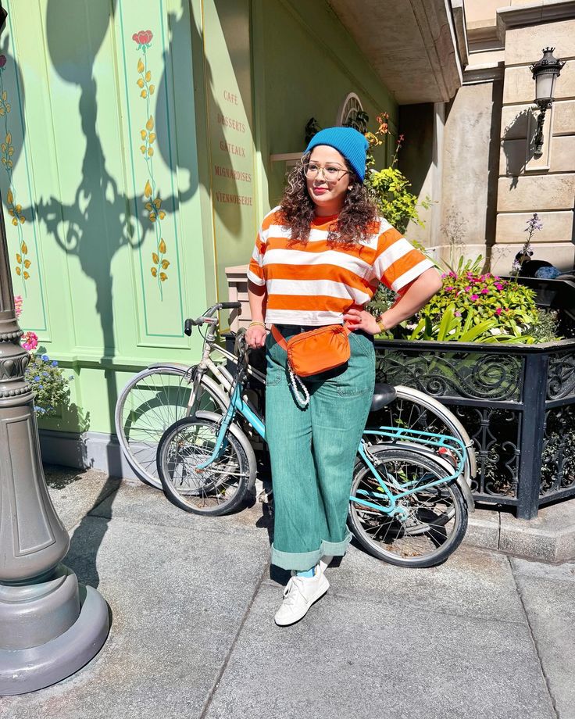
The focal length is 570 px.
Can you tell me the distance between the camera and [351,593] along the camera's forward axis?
2758mm

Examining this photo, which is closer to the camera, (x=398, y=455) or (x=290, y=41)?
(x=398, y=455)

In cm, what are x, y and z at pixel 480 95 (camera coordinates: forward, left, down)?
(1108, -373, -511)

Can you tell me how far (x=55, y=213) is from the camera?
13.0ft

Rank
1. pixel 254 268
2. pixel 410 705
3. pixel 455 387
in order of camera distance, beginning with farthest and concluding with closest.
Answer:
pixel 455 387
pixel 254 268
pixel 410 705

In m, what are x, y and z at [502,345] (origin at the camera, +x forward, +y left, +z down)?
(3.04, -1.14, -0.07)

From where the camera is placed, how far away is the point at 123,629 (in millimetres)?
2518

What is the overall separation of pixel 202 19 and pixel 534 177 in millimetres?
8628

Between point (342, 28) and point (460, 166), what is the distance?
5.90 meters

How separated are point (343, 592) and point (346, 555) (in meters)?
0.34

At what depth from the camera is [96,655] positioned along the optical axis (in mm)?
2361

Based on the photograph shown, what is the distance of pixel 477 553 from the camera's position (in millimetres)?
3090

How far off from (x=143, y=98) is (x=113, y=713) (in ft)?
10.7

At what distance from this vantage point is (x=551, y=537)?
3023mm

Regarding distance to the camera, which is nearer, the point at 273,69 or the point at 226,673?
the point at 226,673

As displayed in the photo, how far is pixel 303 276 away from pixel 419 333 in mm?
1451

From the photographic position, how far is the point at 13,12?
3.81 meters

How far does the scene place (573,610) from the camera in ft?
8.60

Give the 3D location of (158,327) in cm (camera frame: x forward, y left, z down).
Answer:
(385, 87, -21)

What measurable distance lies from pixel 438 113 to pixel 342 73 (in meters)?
5.21

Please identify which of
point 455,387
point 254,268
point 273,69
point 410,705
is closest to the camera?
point 410,705

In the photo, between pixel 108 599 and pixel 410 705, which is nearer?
pixel 410 705

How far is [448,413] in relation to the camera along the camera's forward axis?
9.95ft
